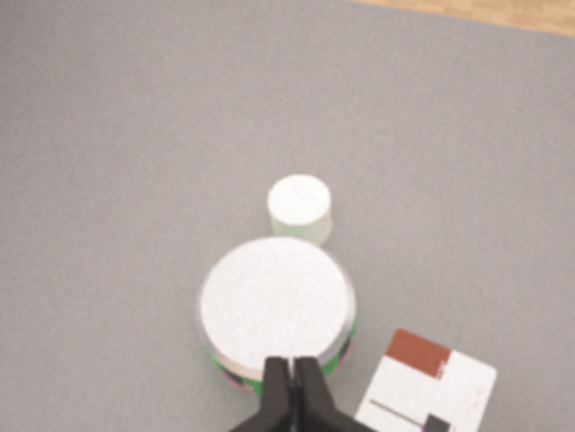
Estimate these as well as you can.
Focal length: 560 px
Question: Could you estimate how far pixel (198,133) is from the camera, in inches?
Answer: 16.7in.

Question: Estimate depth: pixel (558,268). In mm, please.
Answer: 333mm.

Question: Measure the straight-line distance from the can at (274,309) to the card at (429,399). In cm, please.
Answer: 9.1cm.

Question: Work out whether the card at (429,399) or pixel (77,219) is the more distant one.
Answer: Pixel (77,219).

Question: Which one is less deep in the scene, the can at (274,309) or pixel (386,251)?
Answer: The can at (274,309).

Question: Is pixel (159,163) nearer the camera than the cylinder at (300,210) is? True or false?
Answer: False.

